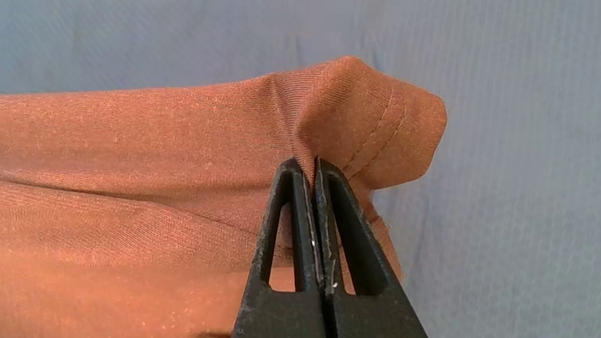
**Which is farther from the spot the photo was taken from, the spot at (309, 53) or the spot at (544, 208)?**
spot at (309, 53)

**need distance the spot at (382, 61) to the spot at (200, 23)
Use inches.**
6.8

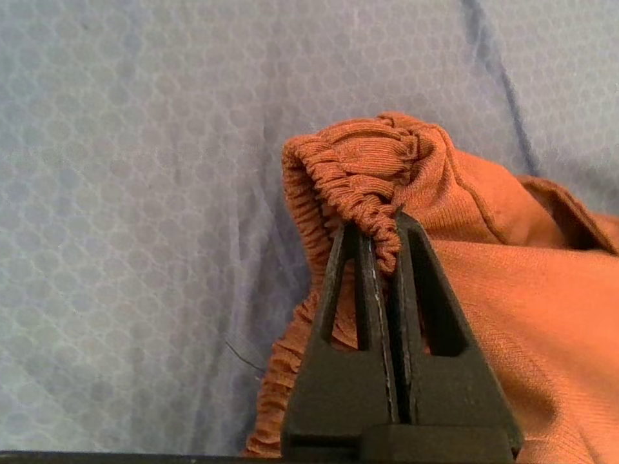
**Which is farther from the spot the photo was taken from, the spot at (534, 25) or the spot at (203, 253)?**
spot at (534, 25)

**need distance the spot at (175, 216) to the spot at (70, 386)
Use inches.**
2.5

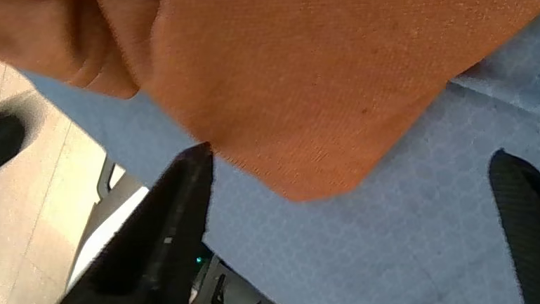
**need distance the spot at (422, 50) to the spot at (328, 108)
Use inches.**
1.3

